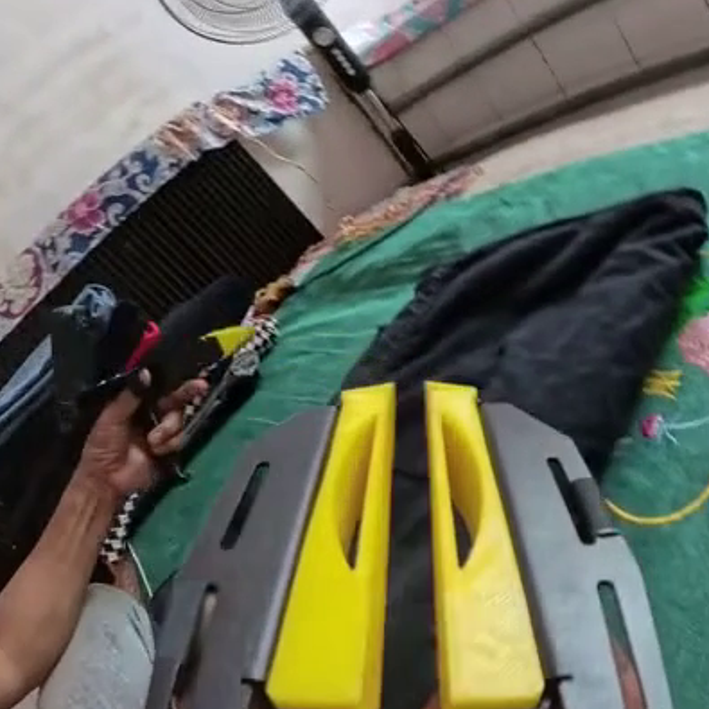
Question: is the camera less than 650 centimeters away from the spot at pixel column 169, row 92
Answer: Yes.

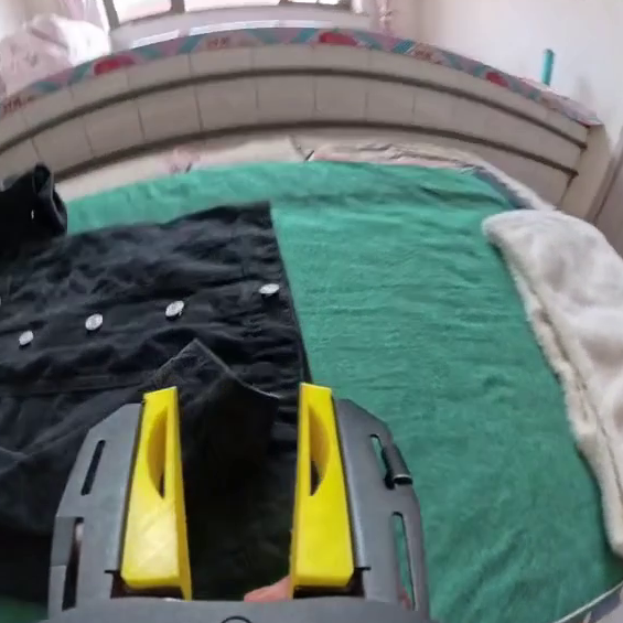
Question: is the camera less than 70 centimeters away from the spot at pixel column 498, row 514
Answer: Yes.

